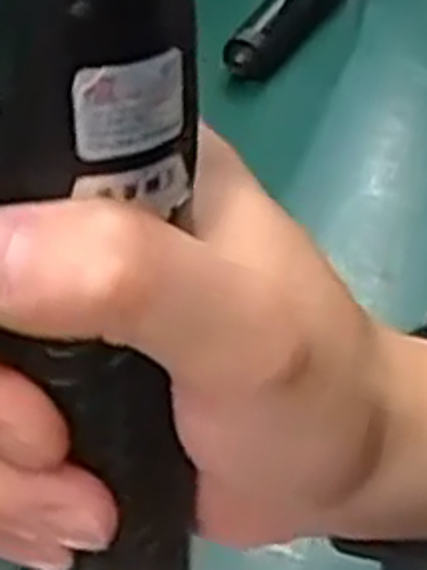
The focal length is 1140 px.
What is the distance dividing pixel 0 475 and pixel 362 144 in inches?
21.53

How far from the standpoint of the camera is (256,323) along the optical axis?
20.2cm

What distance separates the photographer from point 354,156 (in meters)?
0.73

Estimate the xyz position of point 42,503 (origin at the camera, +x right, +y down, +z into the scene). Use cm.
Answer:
(-3.3, 4.2, 23.0)

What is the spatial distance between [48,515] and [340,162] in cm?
52.2

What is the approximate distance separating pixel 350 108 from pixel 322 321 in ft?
1.92

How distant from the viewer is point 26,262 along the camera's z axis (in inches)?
7.41

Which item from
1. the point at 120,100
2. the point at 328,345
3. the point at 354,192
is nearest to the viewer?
the point at 120,100

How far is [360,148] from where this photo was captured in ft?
2.43

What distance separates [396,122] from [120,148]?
0.60m

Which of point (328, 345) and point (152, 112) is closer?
point (152, 112)

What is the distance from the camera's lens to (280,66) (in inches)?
31.69

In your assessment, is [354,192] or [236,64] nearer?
[354,192]

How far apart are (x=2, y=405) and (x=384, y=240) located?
469mm

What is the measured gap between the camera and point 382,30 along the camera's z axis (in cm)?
88.1

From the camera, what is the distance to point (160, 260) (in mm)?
191

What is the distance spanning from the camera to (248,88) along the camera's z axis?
2.593 ft

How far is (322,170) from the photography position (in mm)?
717

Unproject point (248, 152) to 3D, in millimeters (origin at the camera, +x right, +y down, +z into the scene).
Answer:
(23, -87, 740)

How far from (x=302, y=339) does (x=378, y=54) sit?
2.213ft

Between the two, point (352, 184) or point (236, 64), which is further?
point (236, 64)

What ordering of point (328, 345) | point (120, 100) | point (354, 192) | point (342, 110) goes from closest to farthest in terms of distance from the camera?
point (120, 100)
point (328, 345)
point (354, 192)
point (342, 110)

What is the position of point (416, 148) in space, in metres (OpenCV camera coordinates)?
(0.135, -0.090, 0.746)
